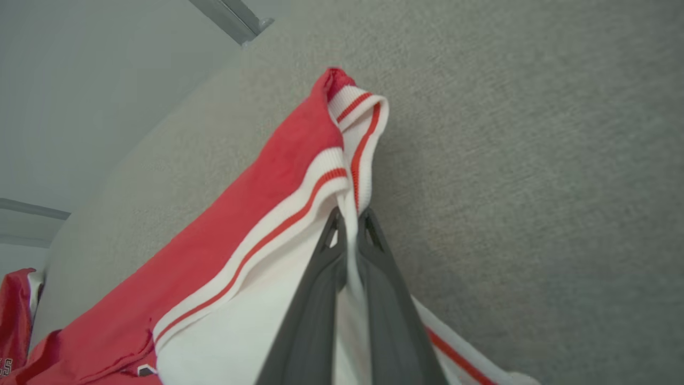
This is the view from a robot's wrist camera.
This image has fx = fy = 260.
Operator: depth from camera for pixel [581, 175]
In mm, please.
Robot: I'd say 96 millimetres.
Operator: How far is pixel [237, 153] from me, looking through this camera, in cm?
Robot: About 20.5 centimetres.
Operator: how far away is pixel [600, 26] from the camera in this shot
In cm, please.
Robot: It's roughly 10.6 centimetres from the lens.
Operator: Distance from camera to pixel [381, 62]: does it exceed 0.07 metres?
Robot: Yes
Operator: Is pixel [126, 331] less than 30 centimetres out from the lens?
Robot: Yes
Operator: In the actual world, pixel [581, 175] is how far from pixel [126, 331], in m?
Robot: It comes to 0.300 metres.
